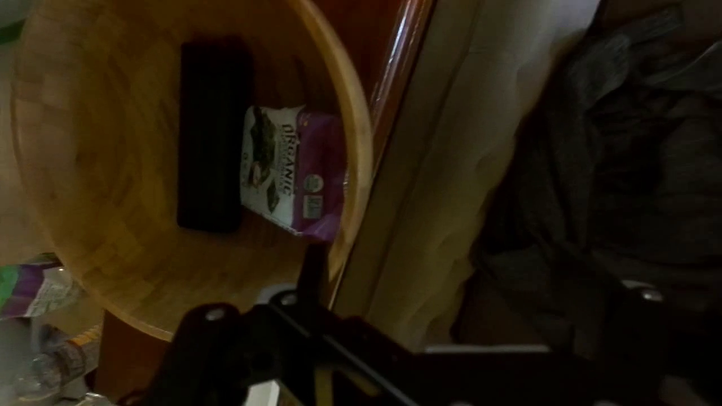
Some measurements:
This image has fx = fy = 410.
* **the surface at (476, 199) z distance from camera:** 788 millimeters.
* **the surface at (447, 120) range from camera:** 682 millimeters.
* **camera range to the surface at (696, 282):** 793 millimeters.
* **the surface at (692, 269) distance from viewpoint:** 781 millimeters.
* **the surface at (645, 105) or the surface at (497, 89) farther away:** The surface at (645, 105).
